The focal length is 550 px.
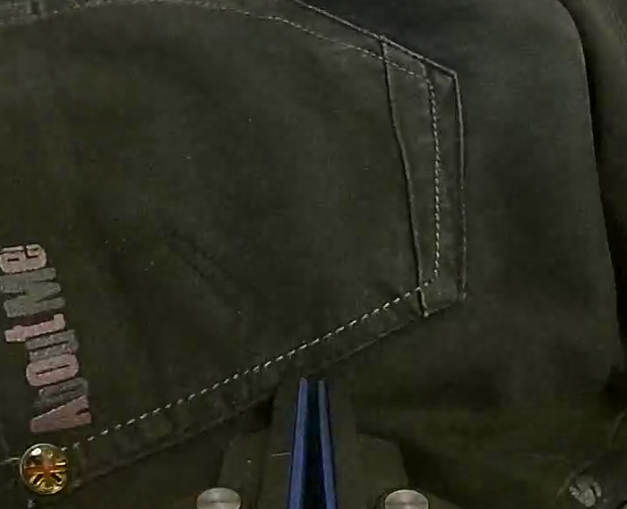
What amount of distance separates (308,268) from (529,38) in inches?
4.91

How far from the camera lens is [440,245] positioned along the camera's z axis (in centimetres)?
15.3

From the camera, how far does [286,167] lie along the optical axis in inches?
5.74

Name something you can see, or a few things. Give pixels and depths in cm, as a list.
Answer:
- black pants (183,180): 13.4 cm

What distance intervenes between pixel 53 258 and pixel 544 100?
0.516 feet

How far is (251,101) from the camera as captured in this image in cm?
14.9

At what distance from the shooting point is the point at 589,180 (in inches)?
6.39

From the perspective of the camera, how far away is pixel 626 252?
0.526 feet

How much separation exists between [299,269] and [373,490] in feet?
0.216

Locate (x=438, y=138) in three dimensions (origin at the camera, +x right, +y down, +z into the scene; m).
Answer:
(0.038, -0.036, 0.166)

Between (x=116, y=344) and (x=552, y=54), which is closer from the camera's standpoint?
(x=116, y=344)

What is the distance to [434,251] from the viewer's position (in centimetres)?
15.2

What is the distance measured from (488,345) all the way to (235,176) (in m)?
0.081

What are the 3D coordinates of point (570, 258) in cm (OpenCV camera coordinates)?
(7.7, 0.1, 15.4)

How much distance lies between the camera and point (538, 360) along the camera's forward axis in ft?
0.479

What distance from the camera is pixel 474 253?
15.4cm

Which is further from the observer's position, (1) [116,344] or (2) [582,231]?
(2) [582,231]
